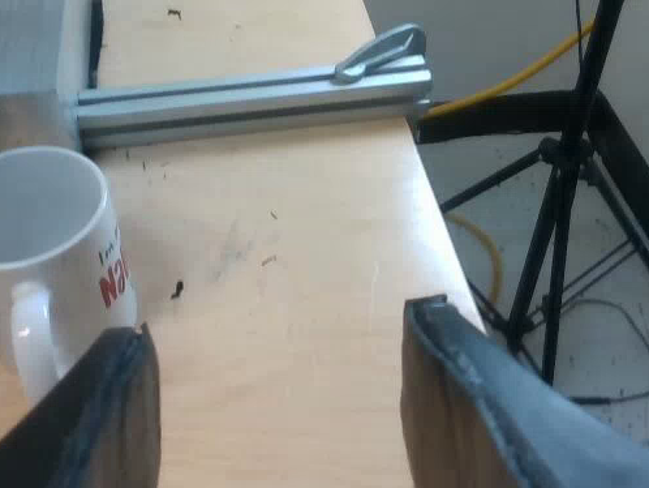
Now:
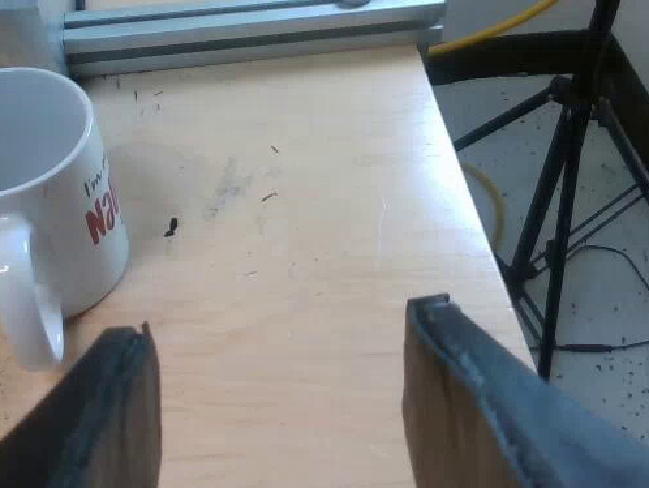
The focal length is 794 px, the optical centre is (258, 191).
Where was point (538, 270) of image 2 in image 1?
[535, 324]
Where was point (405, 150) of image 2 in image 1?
[396, 216]
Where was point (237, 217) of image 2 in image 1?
[239, 280]
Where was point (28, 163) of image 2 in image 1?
[45, 232]
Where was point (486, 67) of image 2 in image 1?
[480, 126]
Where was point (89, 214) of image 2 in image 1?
[102, 280]
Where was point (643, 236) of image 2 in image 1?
[638, 291]
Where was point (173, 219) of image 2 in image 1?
[179, 282]
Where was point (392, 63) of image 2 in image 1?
[383, 134]
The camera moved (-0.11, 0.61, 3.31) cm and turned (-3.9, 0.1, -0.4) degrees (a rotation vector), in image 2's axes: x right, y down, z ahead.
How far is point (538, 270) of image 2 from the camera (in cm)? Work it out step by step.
Match in image 1: (535, 324)
Lens distortion: small
Without the rotation = (535, 324) rotated by (3.9, -0.1, 0.4) degrees = (530, 271)
Shift in x = 530 − 538 = -8 px, too small to triangulate
Estimated depth ≈ 124.7 cm
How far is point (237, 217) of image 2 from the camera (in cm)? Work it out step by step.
Match in image 1: (239, 280)
Lens distortion: small
Without the rotation = (239, 280) rotated by (3.9, -0.1, 0.4) degrees = (237, 225)
Shift in y = 225 − 217 = 8 px, too small to triangulate
Estimated depth ≈ 43.0 cm
